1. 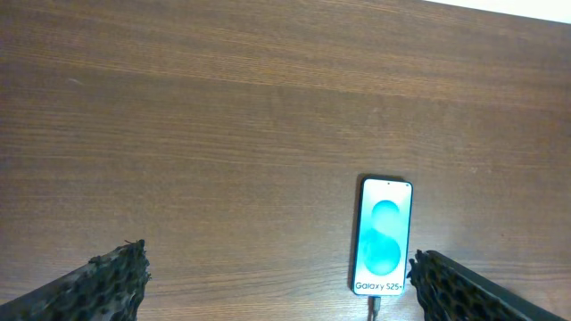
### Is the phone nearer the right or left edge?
Right.

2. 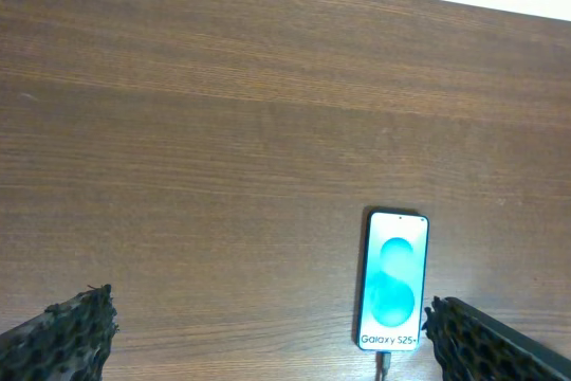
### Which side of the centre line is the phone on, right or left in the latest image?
Right.

